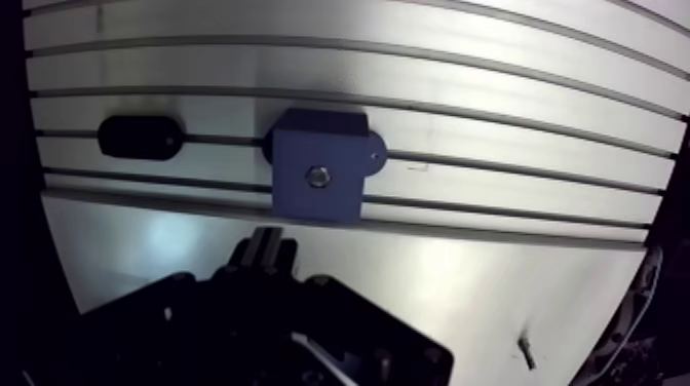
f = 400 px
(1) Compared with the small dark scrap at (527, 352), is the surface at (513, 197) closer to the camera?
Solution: yes
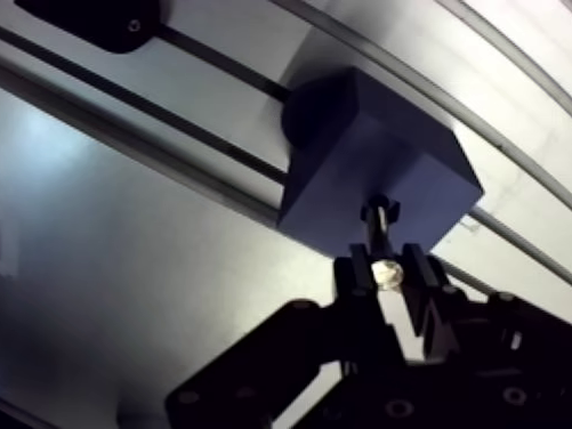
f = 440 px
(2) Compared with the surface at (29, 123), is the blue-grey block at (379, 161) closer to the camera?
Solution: yes
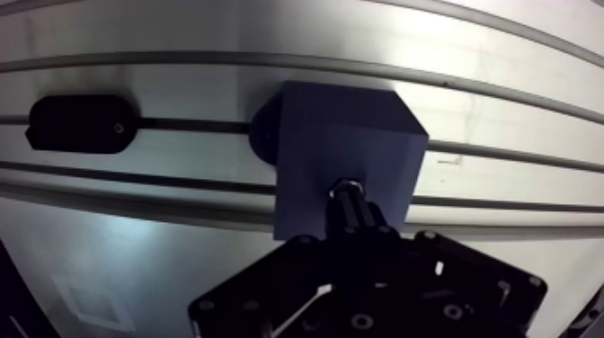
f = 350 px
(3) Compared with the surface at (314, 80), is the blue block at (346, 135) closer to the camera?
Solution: yes
